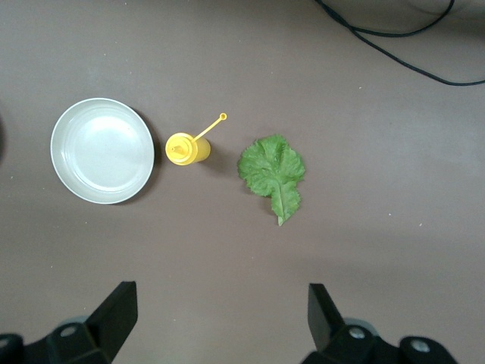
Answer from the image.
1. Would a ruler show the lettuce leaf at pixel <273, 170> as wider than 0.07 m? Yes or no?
Yes
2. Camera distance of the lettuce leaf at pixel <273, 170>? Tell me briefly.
The z-distance from the camera to the lettuce leaf at pixel <273, 170> is 54.7 cm.
